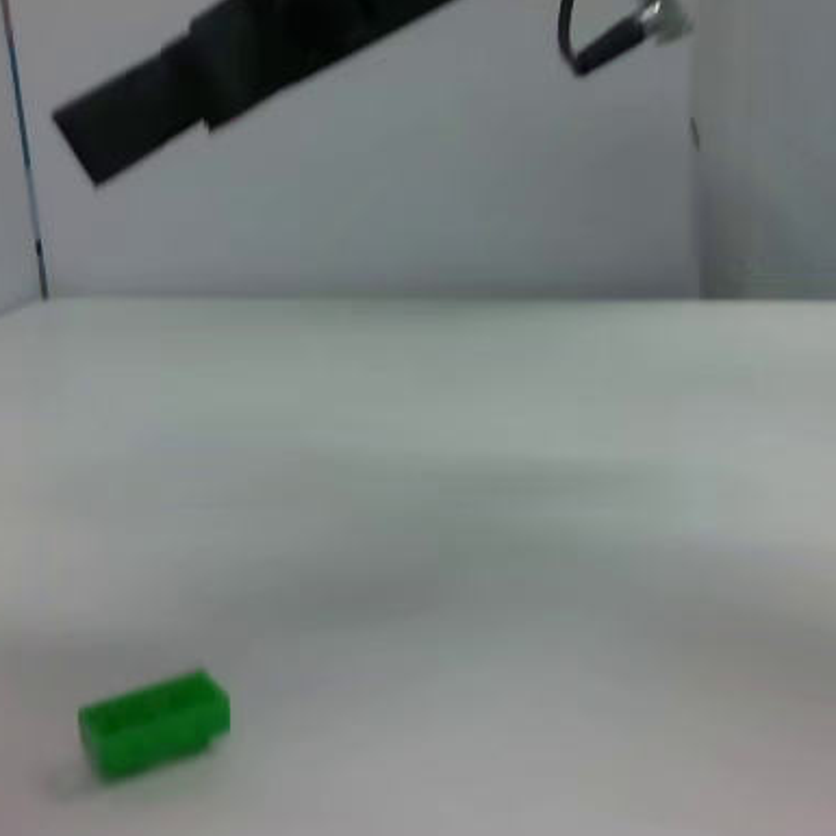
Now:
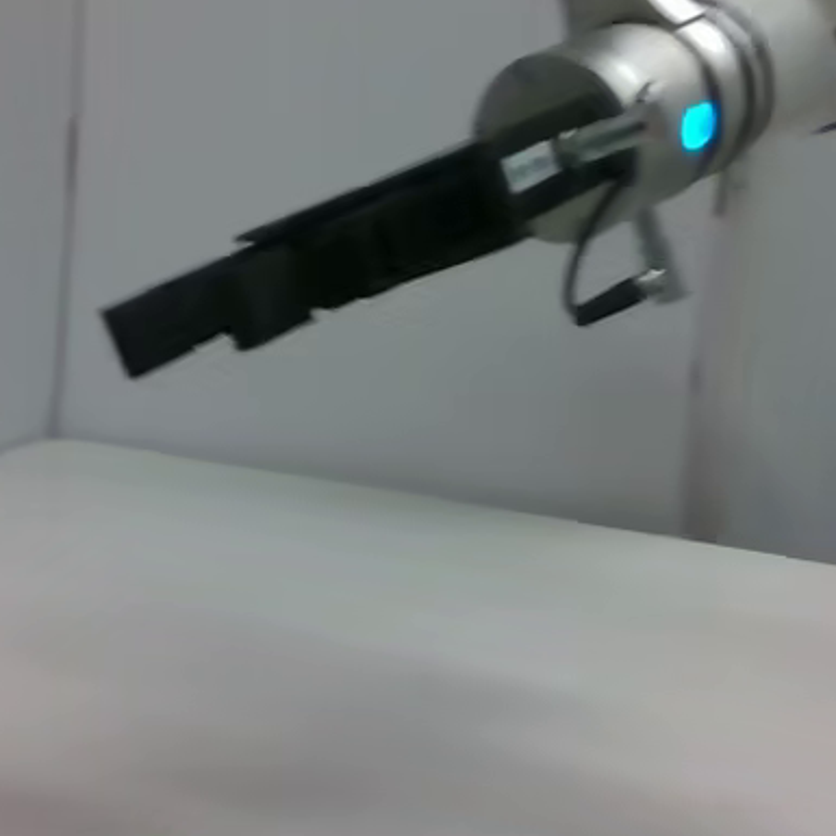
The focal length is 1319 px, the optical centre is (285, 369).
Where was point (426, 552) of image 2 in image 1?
[436, 352]
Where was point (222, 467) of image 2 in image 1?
[219, 302]
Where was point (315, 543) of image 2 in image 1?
[322, 361]
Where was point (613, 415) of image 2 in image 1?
[612, 184]
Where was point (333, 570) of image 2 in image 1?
[342, 384]
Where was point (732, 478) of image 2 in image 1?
[743, 229]
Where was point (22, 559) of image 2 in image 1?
[23, 421]
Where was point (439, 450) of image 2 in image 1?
[438, 250]
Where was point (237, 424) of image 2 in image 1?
[227, 256]
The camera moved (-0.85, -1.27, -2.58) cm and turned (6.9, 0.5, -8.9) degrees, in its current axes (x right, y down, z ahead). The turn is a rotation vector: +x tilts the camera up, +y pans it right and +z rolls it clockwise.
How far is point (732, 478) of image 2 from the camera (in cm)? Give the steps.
Same point in image 1: (743, 229)
Lens distortion: small
Without the rotation = (743, 229) rotated by (-6.9, -0.5, 8.9) degrees = (733, 459)
Disparity in y = 459 - 478 = -19 px
Pixels from centre = 459 - 369 = 90 px
Depth = (focal length * move down - pixels from centre * move ahead) / disparity = (1319 * (-1.27) - 90 * (-2.58)) / (-19) = (-1675.13 - (-232.2)) / (-19) = -1442.93 / (-19) = 75.9 cm
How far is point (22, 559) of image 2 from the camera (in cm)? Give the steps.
Same point in image 1: (23, 421)
Lens distortion: small
Without the rotation = (23, 421) rotated by (-6.9, -0.5, 8.9) degrees = (-9, 538)
Disparity in x = -9 - 22 = -31 px
Pixels from centre = -9 - 285 = -294 px
Depth = (focal length * move right - pixels from centre * move ahead) / disparity = (1319 * (-0.85) - (-294) * (-2.58)) / (-31) = (-1121.15 - 758.52) / (-31) = -1879.67 / (-31) = 60.6 cm
